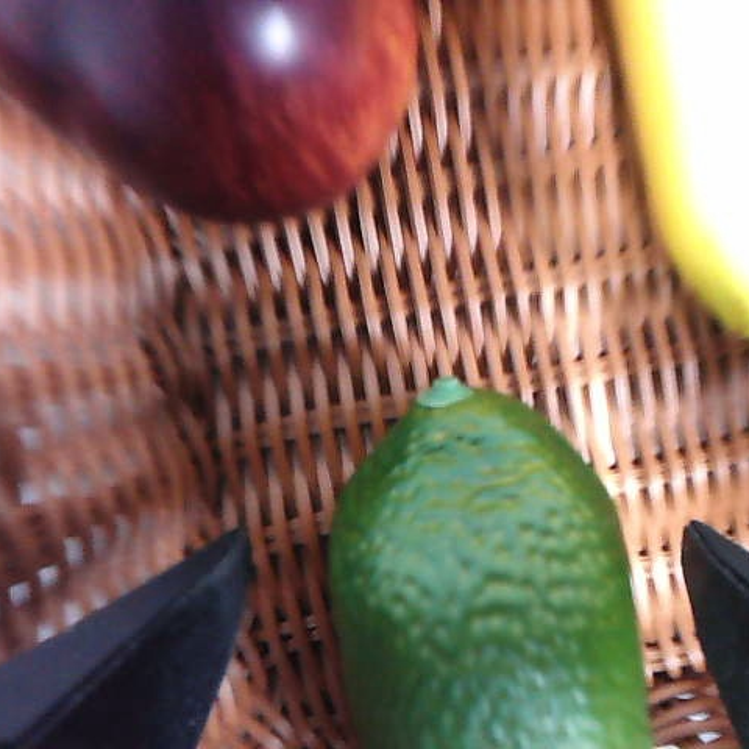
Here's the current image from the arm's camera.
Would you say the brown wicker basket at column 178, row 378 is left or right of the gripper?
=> For the brown wicker basket at column 178, row 378, it's left.
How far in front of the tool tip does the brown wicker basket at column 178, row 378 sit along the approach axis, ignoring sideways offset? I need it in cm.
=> About 3.5 centimeters, forward only.
